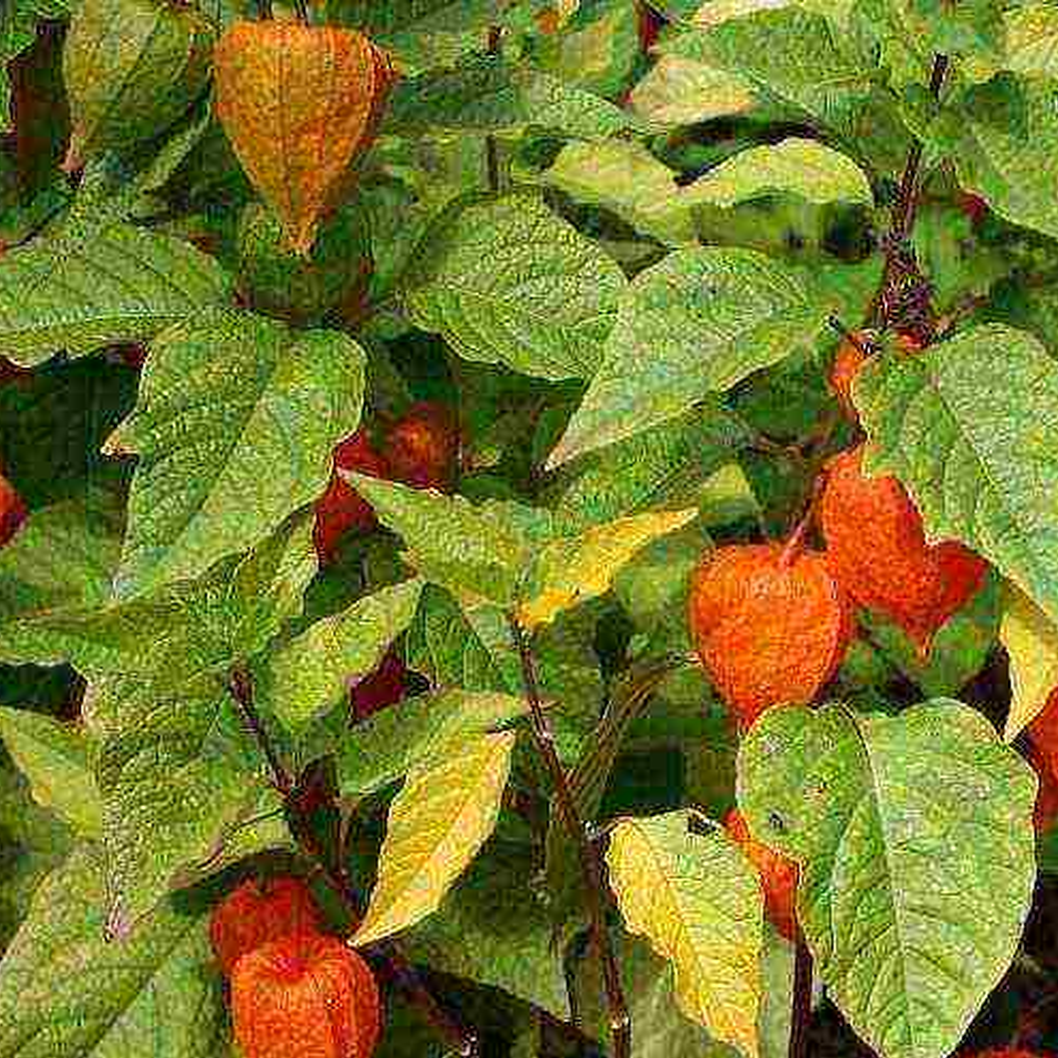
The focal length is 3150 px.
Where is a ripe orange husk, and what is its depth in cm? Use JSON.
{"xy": [300, 114], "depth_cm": 74.1}
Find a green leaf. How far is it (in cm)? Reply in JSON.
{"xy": [898, 864], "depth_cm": 73.9}
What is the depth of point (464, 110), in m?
0.819
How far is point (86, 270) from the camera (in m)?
0.781
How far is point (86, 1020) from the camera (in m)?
0.830
